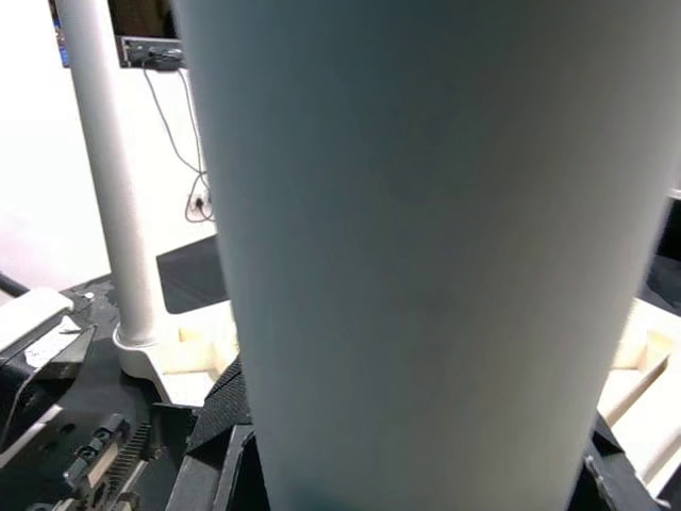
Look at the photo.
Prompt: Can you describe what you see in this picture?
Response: A large smooth grey cylindrical surface fills the middle of the view, with a slimmer silver pole, black mechanical parts, cream-coloured pieces and a white wall with hanging cables around it.

Prompt: How far do you reckon the surface at (64, 474) is from the spot at (426, 234) (centimetres)? Answer in a sentence.
Response: The 3D distance between the surface at (64, 474) and the spot at (426, 234) comes to 16.9 centimeters.

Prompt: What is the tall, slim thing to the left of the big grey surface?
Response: It is a silver-grey pole standing in a pale base.

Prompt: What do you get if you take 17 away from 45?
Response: 28

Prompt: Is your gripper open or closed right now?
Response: It looks open.

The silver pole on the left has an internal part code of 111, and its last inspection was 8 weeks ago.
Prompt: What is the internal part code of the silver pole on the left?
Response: 111

